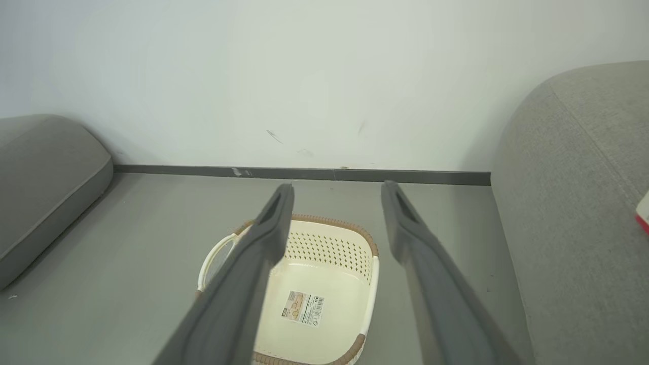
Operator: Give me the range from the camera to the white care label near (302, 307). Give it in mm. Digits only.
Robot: 495
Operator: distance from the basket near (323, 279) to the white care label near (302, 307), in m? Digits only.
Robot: 0.068
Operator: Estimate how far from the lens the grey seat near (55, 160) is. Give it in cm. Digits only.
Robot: 74.2
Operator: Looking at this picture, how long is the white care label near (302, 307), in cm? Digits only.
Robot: 7.6
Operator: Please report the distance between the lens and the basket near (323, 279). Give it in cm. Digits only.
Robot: 52.7
